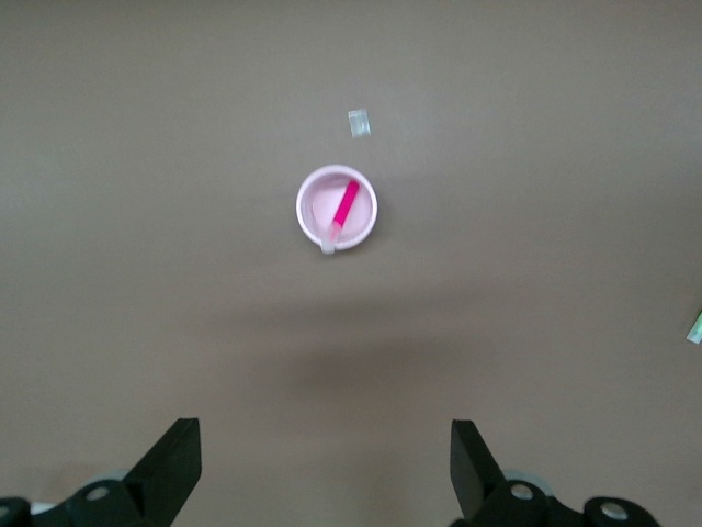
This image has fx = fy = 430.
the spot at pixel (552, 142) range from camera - 541 millimetres.
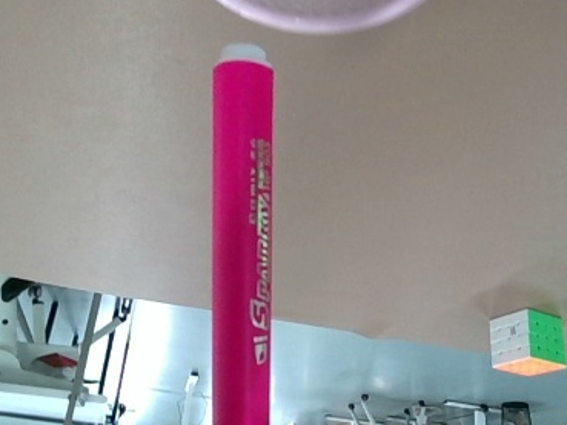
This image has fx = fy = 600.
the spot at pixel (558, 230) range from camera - 509 millimetres.
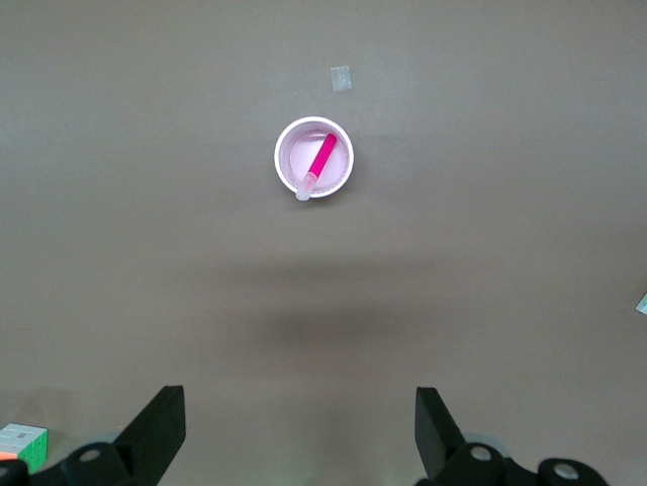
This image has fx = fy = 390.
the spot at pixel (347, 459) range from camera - 626 millimetres.
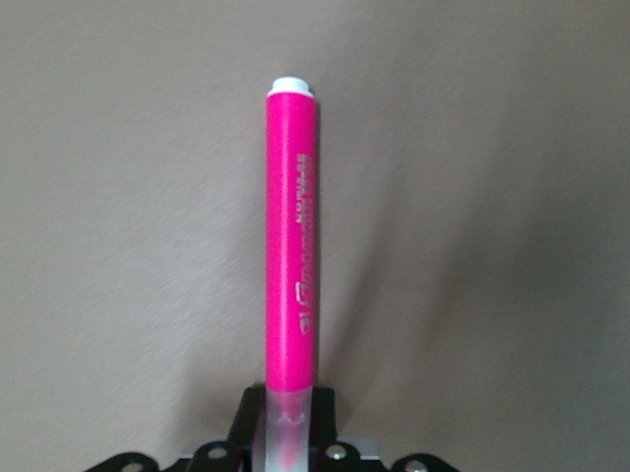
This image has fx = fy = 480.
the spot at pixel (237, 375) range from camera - 156 millimetres.
